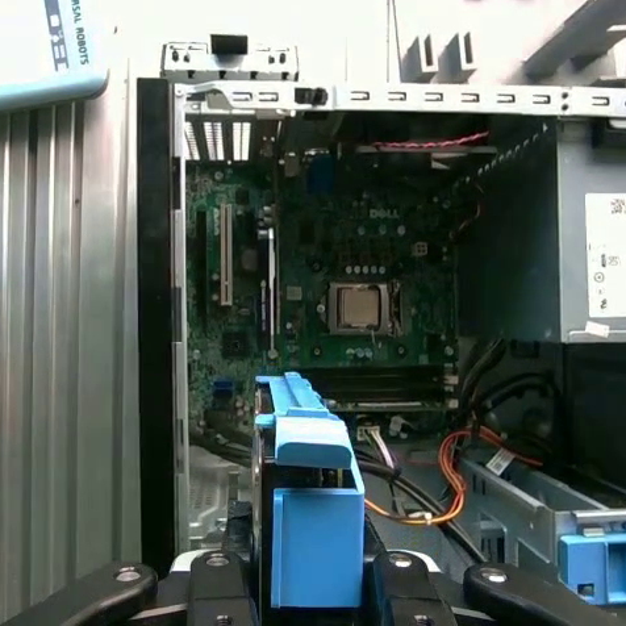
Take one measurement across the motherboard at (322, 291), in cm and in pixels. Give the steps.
Actual size ≈ 20.2 cm
Endpoints: (321, 155), (324, 397)
Apparent size = √((324 − 321)² + (397 − 155)²) = 242 px
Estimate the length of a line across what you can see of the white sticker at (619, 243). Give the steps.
Actual size ≈ 7.7 cm
Endpoints: (618, 195), (621, 316)
Apparent size = √((621 − 618)² + (316 − 195)²) = 121 px
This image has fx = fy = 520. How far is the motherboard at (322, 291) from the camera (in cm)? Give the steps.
Depth = focal length × actual size ÷ apparent size = 520 × 20.2 ÷ 242 = 43.4 cm
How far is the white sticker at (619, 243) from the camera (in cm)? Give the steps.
Depth = focal length × actual size ÷ apparent size = 520 × 7.7 ÷ 121 = 33.1 cm
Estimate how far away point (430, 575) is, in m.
0.11
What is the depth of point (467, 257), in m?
0.45
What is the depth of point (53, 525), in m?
0.46
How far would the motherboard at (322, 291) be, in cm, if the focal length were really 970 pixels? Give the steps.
Depth = focal length × actual size ÷ apparent size = 970 × 20.2 ÷ 242 = 81.0 cm
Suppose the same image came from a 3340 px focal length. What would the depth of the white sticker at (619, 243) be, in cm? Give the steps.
Depth = focal length × actual size ÷ apparent size = 3340 × 7.7 ÷ 121 = 212.5 cm
